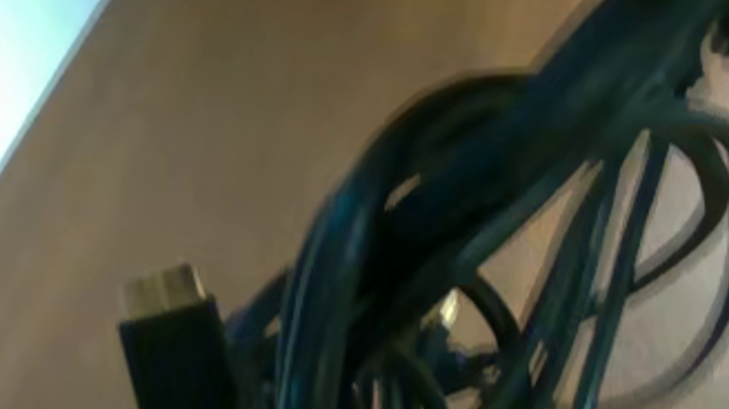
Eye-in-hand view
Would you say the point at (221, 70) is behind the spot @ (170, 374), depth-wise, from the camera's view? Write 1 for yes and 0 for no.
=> 1
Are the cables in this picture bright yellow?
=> No, the cables are dark, close to black.
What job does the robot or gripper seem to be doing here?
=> It seems to be handling or sorting a tangled bundle of cables, though the photo doesn't make the exact goal certain.
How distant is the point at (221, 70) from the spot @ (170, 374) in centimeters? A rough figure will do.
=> about 56 centimetres
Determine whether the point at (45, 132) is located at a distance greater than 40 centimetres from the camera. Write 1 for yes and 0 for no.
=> 1
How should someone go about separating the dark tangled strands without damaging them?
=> Loosen the loops gently and work one strand free at a time, rather than yanking on the bundle.
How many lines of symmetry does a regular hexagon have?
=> A regular hexagon has six lines of symmetry.
